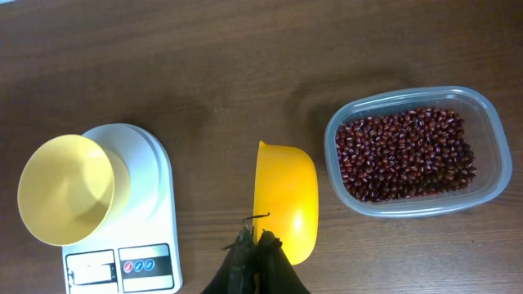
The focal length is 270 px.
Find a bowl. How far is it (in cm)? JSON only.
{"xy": [66, 189], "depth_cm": 33.1}
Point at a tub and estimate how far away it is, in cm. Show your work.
Pixel: (490, 122)
Edge pixels: (327, 167), (506, 137)
Size in the image = sqrt((506 - 327)^2 + (167 - 137)^2) = 181 px
True size: about 16.5 cm
Depth = focal length * true size / size in the image = 270 * 16.5 / 181 = 24.6 cm
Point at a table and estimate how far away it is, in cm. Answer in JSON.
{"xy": [205, 65], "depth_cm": 38.4}
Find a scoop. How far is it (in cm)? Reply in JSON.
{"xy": [286, 200], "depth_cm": 11.4}
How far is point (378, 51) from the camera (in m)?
0.352
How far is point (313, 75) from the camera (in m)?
0.358
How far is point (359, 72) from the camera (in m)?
0.350
